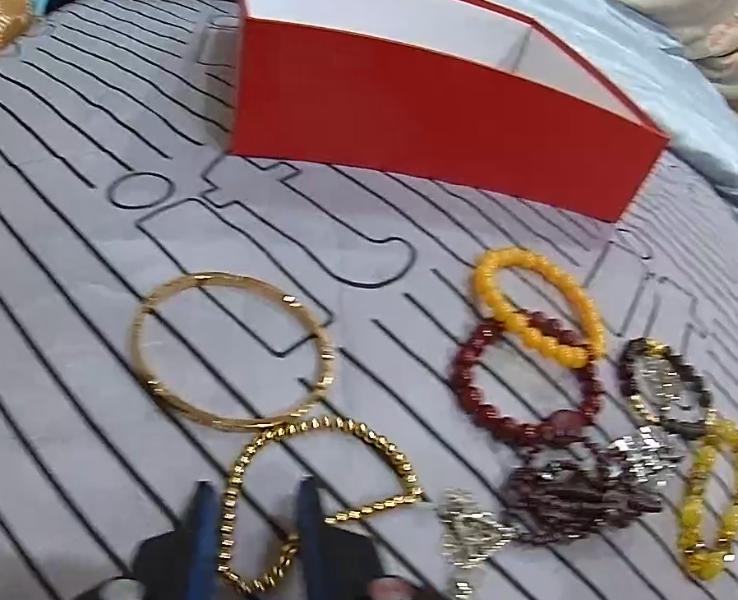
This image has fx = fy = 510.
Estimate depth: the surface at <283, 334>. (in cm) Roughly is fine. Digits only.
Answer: 16
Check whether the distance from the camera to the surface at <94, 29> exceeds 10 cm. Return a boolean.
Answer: true
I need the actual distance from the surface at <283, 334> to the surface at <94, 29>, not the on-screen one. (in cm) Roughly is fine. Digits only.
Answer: 29
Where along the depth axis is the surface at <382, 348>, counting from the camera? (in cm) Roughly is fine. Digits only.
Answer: 17
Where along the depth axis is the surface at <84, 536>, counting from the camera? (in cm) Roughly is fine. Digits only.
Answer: 10
